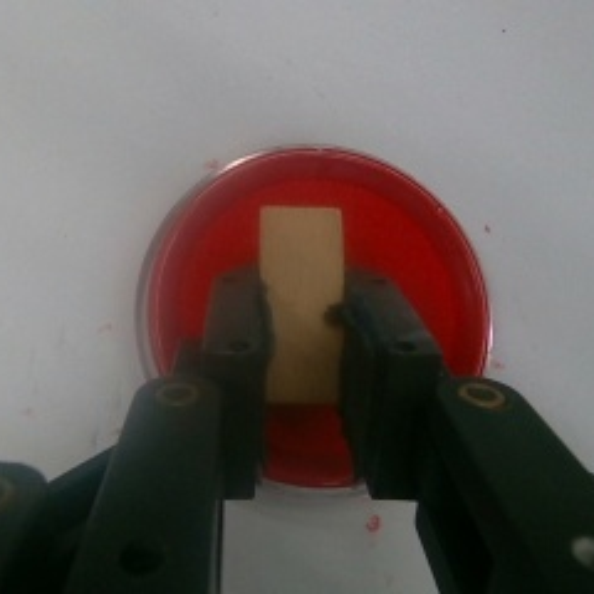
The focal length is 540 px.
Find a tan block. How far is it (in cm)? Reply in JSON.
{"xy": [300, 298], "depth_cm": 9.5}
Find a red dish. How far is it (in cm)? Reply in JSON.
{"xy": [421, 248], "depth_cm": 12.6}
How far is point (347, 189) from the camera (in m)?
0.128
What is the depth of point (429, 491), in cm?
7.4
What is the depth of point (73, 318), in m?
0.129
